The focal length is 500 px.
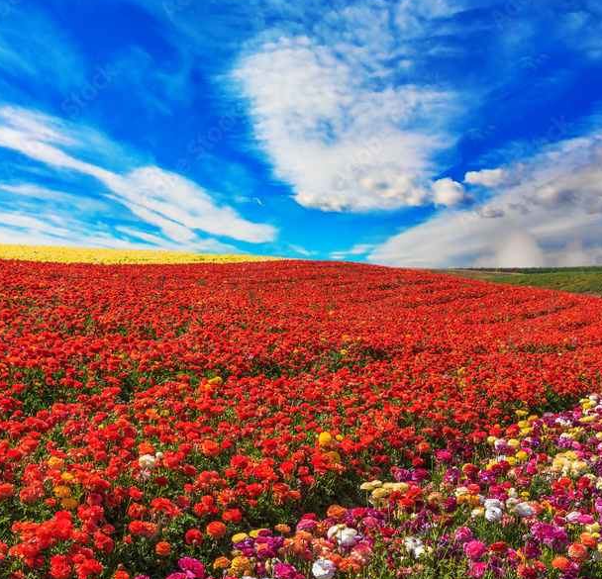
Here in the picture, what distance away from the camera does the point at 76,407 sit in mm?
6646

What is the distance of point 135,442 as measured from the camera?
18.9 ft

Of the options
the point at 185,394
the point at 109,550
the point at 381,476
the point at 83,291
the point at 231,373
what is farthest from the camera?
the point at 83,291

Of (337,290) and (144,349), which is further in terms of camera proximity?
(337,290)

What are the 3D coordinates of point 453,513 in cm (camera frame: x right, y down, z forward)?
(161, 240, 527)

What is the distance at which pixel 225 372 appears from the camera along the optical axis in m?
10.3

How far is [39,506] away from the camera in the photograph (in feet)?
15.0

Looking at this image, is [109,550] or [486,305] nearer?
[109,550]

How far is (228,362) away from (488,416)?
504cm

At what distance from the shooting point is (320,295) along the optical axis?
23686 mm

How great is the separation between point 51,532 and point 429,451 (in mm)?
5434

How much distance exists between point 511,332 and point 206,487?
16.3 m

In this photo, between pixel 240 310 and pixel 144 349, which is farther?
pixel 240 310

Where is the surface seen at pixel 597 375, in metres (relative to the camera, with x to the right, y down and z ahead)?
(7.51, 2.26, 12.96)

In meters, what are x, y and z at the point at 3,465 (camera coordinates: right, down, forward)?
(-3.10, 1.85, 4.93)

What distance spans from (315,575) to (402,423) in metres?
4.91

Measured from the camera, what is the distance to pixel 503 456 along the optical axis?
21.8 feet

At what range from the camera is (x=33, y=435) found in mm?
5066

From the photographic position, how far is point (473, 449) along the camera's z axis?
7578 mm

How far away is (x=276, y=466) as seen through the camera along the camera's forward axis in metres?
6.21

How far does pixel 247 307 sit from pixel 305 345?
5.41 m

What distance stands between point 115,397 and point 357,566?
5369 millimetres

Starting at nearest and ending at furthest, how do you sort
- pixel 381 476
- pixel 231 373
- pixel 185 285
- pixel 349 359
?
pixel 381 476, pixel 231 373, pixel 349 359, pixel 185 285
